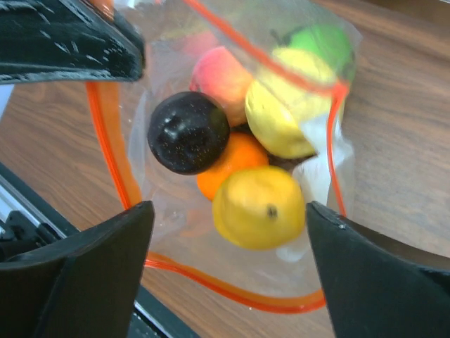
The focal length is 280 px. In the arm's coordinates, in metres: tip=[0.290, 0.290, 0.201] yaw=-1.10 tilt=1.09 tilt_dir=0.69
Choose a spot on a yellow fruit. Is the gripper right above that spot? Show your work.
Yellow fruit: at (258, 204)
Going straight down, the gripper lands at: (247, 208)
Error right in the picture ≈ 0.007 m
Error up in the picture ≈ 0.003 m
Picture right, in the arm's axes = (cos(yaw), sin(yaw)) = (cos(-1.10), sin(-1.10)) = (0.454, -0.891)
Picture up, in the arm's axes = (-sin(yaw), cos(yaw)) = (0.891, 0.454)
Move = error right * picture right + error up * picture up = 0.007 * (0.454, -0.891) + 0.003 * (0.891, 0.454) = (0.006, -0.005) m
Goal = tip + move = (0.290, 0.290) + (0.006, -0.005) = (0.296, 0.285) m
Distance to move = sqrt(0.006^2 + (-0.005)^2) = 0.008 m
Lined up (within 0.02 m)? 0.008 < 0.02, so yes
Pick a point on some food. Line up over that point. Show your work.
Food: at (188, 134)
Going straight down, the gripper lands at: (247, 208)
Error right in the picture ≈ -0.045 m
Error up in the picture ≈ 0.055 m
Picture right, in the arm's axes = (cos(yaw), sin(yaw)) = (cos(-1.10), sin(-1.10)) = (0.454, -0.891)
Picture up, in the arm's axes = (-sin(yaw), cos(yaw)) = (0.891, 0.454)
Move = error right * picture right + error up * picture up = -0.045 * (0.454, -0.891) + 0.055 * (0.891, 0.454) = (0.029, 0.065) m
Goal = tip + move = (0.290, 0.290) + (0.029, 0.065) = (0.319, 0.355) m
Distance to move = sqrt(0.029^2 + 0.065^2) = 0.071 m
Lined up to begin with (within 0.02 m)? 0.071 >= 0.02, so no
